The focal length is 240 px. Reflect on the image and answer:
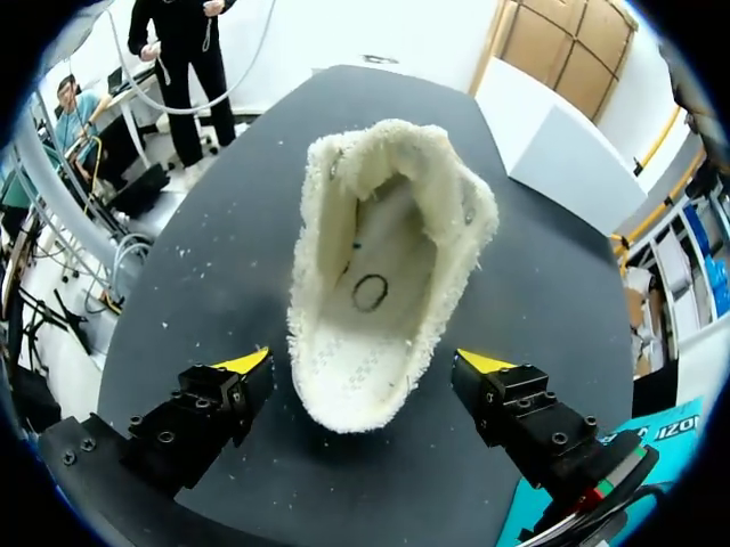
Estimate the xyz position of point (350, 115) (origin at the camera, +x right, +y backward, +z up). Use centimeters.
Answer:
(-2.0, -30.8, 23.1)

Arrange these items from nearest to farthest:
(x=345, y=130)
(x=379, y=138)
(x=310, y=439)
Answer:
1. (x=379, y=138)
2. (x=310, y=439)
3. (x=345, y=130)

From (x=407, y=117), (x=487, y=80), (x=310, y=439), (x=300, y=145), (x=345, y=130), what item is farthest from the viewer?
(x=487, y=80)

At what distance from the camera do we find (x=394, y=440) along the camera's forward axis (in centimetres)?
13.1

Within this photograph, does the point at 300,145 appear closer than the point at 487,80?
Yes

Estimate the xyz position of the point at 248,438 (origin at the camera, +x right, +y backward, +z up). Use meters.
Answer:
(-0.077, -0.118, -0.112)

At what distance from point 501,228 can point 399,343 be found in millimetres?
181

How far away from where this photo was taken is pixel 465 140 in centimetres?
32.2

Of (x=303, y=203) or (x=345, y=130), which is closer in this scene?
(x=303, y=203)

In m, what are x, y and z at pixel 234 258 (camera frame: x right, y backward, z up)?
(-0.107, -0.179, 0.010)

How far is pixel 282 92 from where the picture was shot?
4.266 feet

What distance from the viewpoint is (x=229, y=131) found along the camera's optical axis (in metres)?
1.23

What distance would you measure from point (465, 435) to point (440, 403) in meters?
0.04

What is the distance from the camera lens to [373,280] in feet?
0.57

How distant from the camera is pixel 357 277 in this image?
0.17 m

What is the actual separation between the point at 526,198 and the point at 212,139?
1.96 m

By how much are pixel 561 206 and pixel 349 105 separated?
0.39 m

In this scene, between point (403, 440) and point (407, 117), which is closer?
point (403, 440)

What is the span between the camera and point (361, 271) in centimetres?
17.6

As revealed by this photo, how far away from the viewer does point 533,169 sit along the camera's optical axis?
0.878 ft

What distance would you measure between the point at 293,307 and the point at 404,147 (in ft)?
0.32

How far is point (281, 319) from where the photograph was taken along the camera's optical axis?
162 mm

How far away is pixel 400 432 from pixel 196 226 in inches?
9.65
